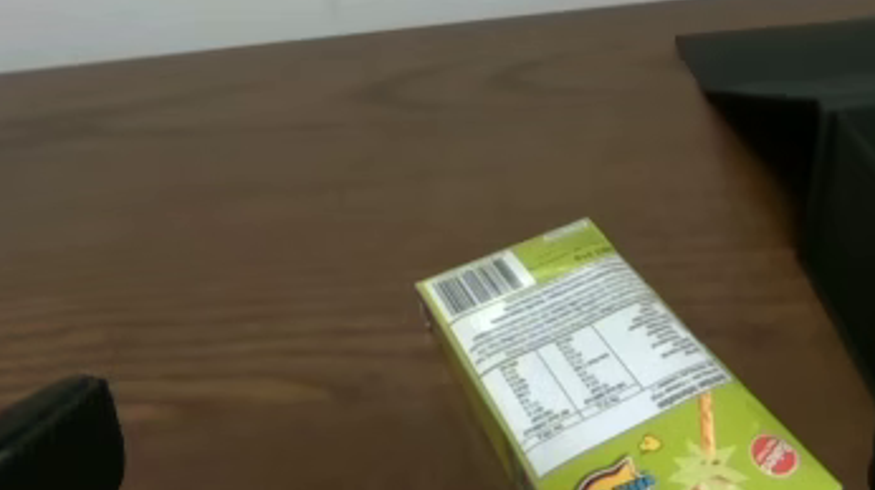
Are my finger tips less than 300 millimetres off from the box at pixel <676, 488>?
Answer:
yep
